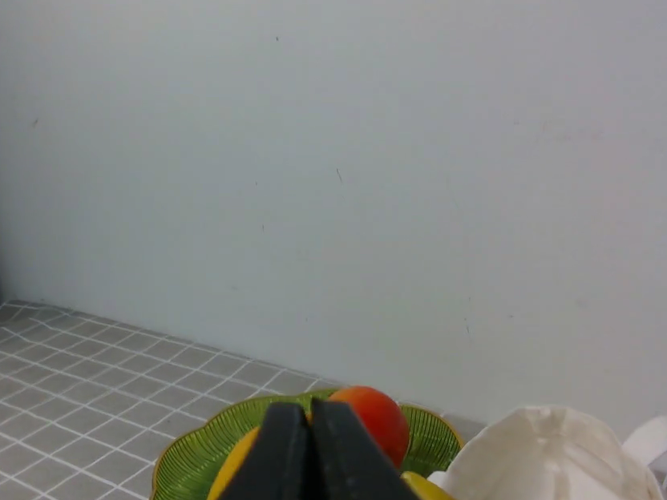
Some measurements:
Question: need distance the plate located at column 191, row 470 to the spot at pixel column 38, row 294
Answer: 0.550 m

